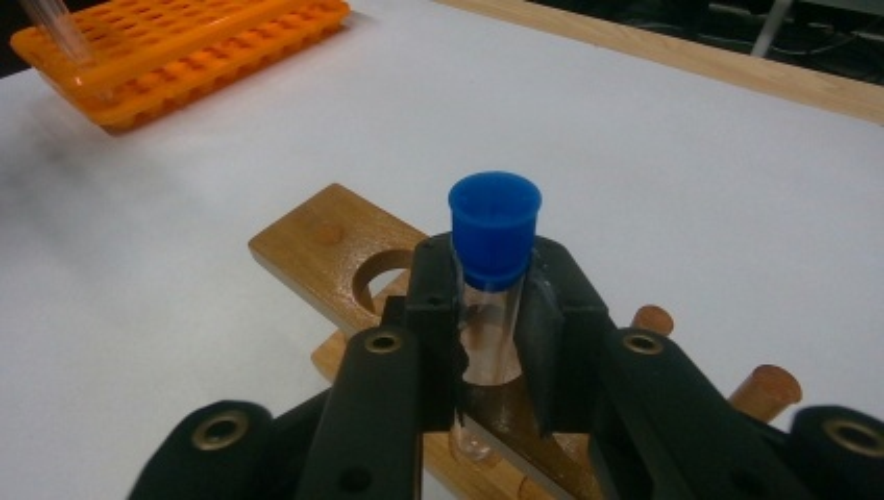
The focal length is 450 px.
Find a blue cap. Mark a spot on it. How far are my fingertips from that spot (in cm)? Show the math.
Where the fingertips would meet: at (477, 276), depth ≈ 11.2 cm
Blue cap: at (493, 198), depth ≈ 7.0 cm
Forward = object depth − fingertip depth = 7.0 − 11.2 = -4.2 cm
Right of the fingertips ≈ -0.1 cm
Down from the fingertips ≈ -1.4 cm
Total distance = √(forward² + right² + down²) = √((-4.2)² + (-0.1)² + (-1.4)²) = 4.4 cm
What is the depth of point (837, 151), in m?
0.273
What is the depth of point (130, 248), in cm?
25.4
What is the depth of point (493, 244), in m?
0.068
